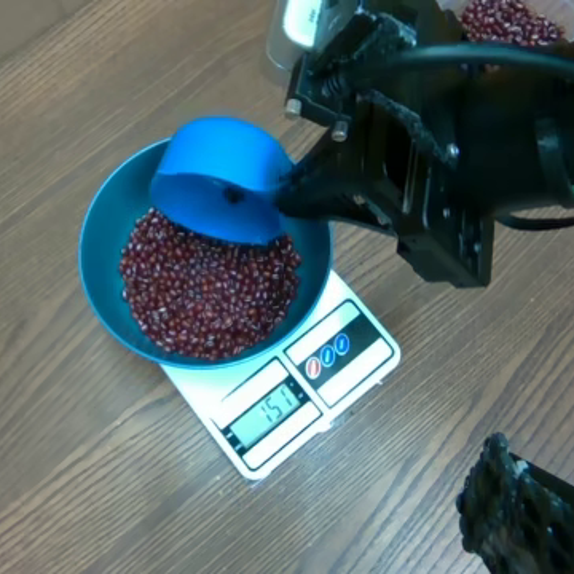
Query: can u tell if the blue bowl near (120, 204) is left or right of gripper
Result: left
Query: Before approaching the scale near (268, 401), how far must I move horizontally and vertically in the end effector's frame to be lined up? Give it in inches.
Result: right: 1.1 in; down: 6.9 in
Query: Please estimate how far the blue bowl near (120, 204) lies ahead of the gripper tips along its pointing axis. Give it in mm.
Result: 292 mm
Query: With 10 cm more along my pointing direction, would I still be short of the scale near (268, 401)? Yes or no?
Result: yes
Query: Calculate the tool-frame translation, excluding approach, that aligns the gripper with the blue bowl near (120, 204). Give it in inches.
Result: left: 3.1 in; down: 1.5 in
